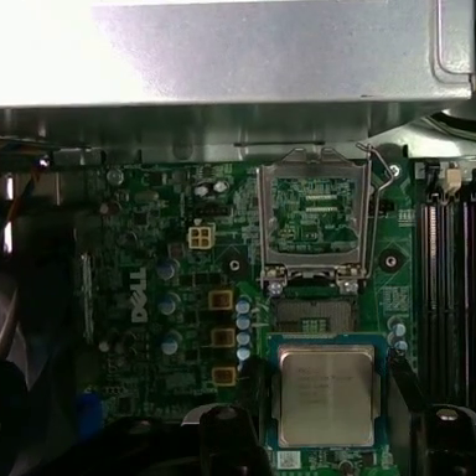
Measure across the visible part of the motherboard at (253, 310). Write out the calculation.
Actual size ≈ 16.8 cm
Edge pixels: (80, 304), (428, 317)
Size in pixels = √((428 − 80)² + (317 − 304)²) = 348 px
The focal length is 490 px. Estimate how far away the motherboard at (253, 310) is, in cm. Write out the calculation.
Depth = focal length × actual size / size in pixels = 490 × 16.8 / 348 = 23.7 cm
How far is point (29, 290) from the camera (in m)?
0.166
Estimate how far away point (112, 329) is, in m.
0.236
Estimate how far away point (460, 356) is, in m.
0.237
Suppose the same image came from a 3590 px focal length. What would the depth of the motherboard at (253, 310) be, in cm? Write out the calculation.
Depth = focal length × actual size / size in pixels = 3590 × 16.8 / 348 = 173.3 cm
